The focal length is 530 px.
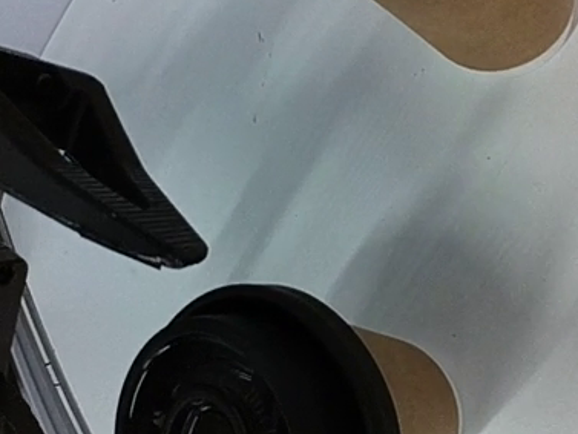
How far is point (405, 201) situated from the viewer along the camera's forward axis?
0.216 m

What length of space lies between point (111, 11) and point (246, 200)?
0.899 ft

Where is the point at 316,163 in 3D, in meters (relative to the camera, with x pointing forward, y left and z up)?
(0.249, -0.013, 0.025)

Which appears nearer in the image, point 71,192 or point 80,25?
point 71,192

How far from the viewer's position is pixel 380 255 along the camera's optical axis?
21.8cm

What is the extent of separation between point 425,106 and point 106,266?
23.5 centimetres

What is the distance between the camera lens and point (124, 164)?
0.406 ft

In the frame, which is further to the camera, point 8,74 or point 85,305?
point 85,305

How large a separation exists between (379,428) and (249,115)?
20.9 centimetres

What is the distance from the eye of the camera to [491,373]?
17.8cm

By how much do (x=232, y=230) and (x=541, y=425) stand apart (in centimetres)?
17.7

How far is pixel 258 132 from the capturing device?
27.8 centimetres

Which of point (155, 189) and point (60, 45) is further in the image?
point (60, 45)

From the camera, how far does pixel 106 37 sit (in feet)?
1.388

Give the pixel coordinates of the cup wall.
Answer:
[414, 402]

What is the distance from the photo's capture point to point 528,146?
0.187m

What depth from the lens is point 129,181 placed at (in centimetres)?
12.0

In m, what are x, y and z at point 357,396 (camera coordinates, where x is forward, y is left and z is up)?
(0.111, -0.015, -0.040)
